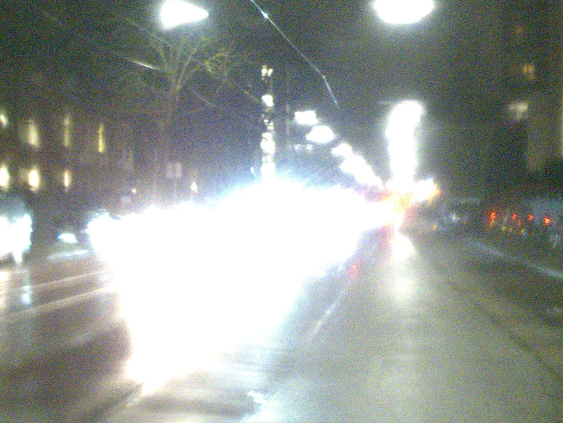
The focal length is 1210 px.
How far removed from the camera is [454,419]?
29.0 feet

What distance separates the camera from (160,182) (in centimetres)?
5608

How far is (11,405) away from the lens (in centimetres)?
894

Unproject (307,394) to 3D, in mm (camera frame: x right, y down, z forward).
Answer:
(213, 1491, 9931)

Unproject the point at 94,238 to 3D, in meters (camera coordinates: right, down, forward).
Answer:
(-6.39, 0.91, 41.12)

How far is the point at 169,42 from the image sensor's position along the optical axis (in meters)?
54.6

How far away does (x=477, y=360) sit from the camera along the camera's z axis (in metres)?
12.1

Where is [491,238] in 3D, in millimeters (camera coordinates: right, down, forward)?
(10260, 1323, 59058)

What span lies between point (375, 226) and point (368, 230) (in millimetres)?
397

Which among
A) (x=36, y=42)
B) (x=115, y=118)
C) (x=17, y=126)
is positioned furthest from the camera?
(x=17, y=126)

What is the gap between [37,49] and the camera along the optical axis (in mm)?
36925

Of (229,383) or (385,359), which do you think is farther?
(385,359)

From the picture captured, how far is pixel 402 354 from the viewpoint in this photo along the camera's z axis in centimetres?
1217

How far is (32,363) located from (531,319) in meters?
7.80

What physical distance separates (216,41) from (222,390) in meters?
44.8

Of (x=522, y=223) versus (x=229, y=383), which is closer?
(x=229, y=383)

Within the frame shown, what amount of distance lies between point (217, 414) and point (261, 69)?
146 feet

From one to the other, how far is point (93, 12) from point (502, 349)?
28.2 meters

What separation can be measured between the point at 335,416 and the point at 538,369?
11.5ft

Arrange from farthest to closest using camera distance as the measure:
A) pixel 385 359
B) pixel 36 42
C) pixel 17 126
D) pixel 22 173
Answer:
1. pixel 22 173
2. pixel 17 126
3. pixel 36 42
4. pixel 385 359

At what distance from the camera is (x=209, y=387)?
9.99 metres

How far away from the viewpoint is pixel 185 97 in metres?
54.8

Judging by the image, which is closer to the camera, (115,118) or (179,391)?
(179,391)
